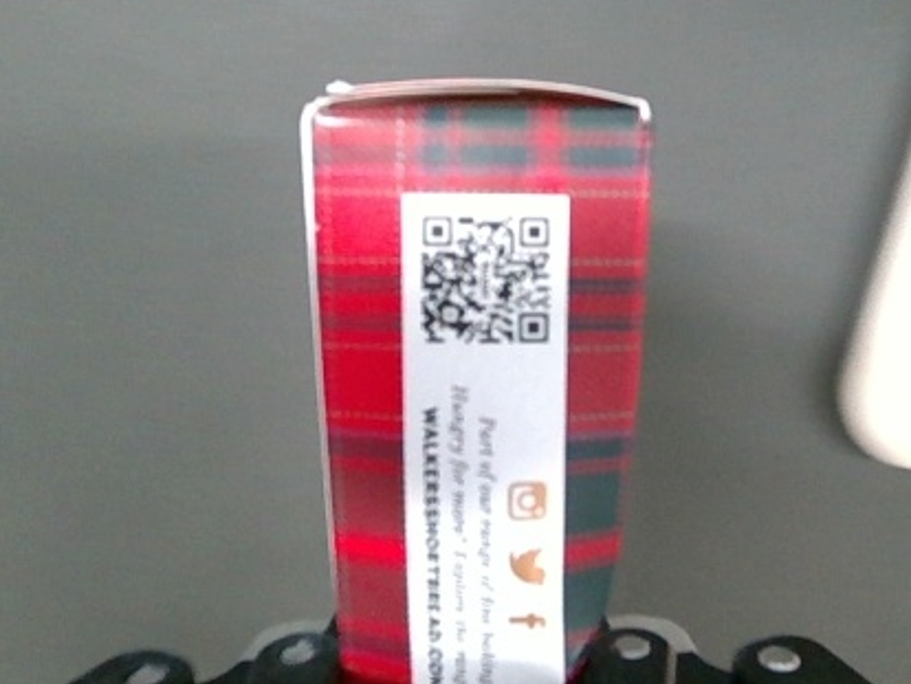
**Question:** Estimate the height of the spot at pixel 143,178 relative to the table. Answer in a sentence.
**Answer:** Its height is 0.0 inches.

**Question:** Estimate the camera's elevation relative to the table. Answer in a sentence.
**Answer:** It's 13.0 inches up.

